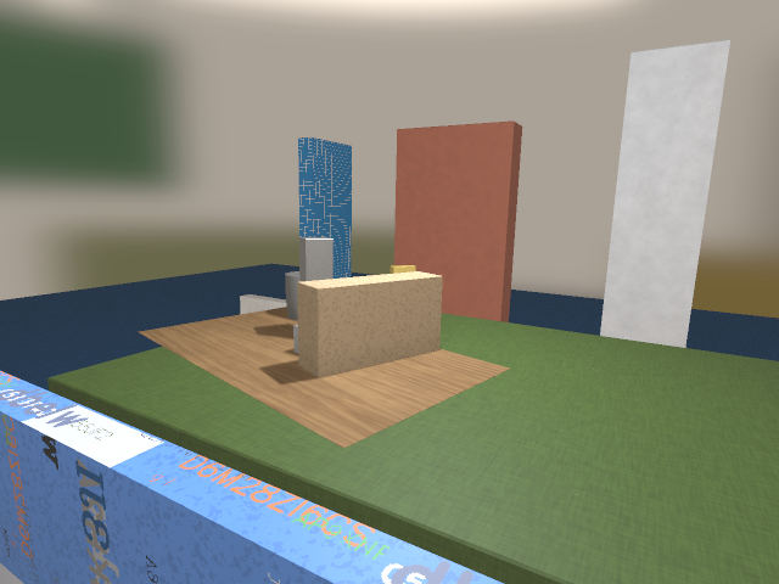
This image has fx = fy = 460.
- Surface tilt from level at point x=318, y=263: 90°
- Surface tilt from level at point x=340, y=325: 90°
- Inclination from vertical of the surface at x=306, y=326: 0°
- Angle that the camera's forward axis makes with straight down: 79°
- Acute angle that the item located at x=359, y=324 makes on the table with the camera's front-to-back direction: 53°
